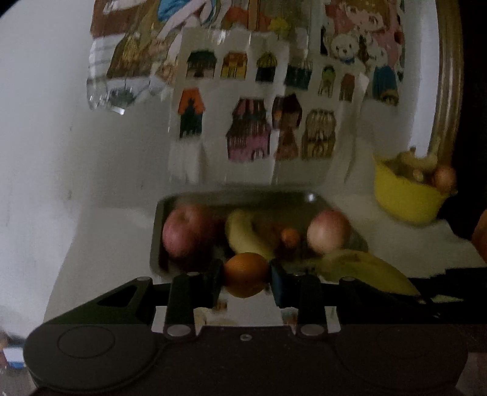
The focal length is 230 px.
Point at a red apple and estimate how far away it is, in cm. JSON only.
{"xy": [188, 228], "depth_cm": 25.9}
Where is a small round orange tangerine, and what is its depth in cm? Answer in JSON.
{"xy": [246, 271], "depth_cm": 14.2}
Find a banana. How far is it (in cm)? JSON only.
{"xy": [242, 238], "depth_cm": 27.0}
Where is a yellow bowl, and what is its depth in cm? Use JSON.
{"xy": [413, 202], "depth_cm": 35.5}
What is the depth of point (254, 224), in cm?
31.1
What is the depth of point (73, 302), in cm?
18.8
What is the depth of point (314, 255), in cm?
29.5
